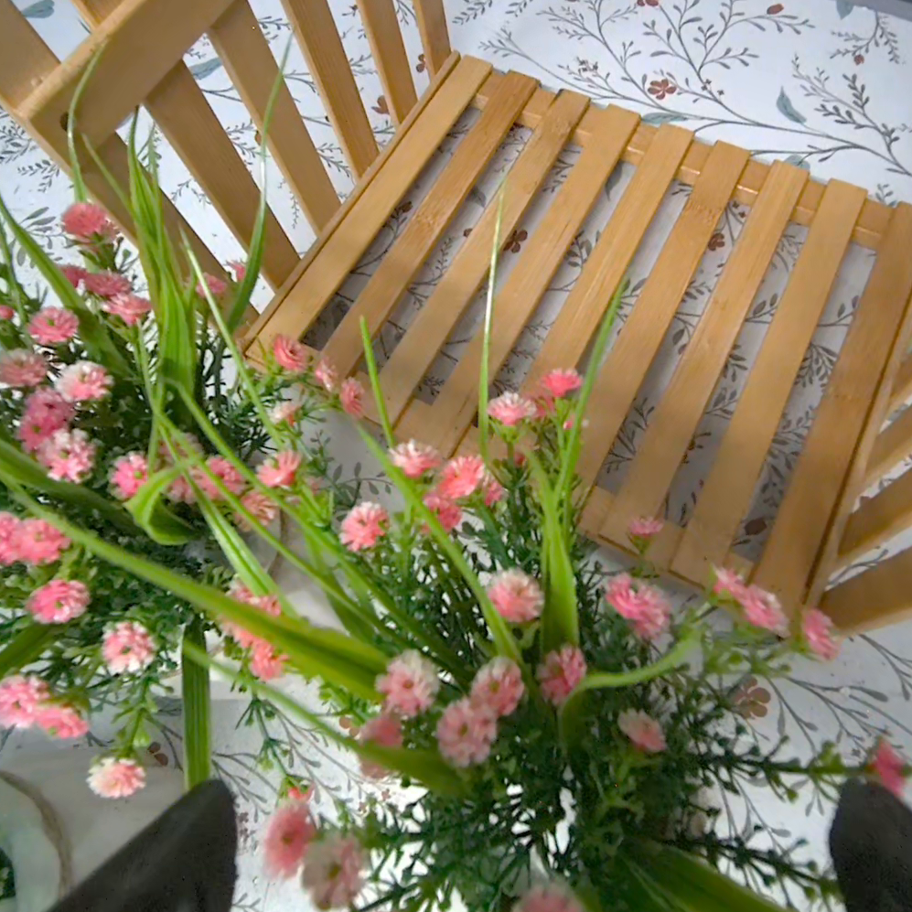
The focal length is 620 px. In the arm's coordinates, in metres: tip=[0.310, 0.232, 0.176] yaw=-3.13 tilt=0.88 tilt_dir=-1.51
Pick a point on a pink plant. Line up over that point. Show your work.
Pink plant: at (550, 911)
Where the gripper would land: (559, 812)
Error right in the image ≈ 0.000 m
Error up in the image ≈ -0.011 m
Image right, in the arm's axes = (cos(yaw), sin(yaw)) = (cos(-3.13), sin(-3.13)) = (-1.000, -0.012)
Image up, in the arm's axes = (-sin(yaw), cos(yaw)) = (0.012, -1.000)
Move = error right · image right + error up · image up = 0.000 · (-1.000, -0.012) + (-0.011) · (0.012, -1.000) = (0.000, 0.011) m
Target = tip + move = (0.310, 0.232) + (0.000, 0.011) = (0.310, 0.243) m
Length of the move = √(0.000² + 0.011²) = 0.011 m
Lined up before moving (within 0.02 m)? 0.011 < 0.02, so yes
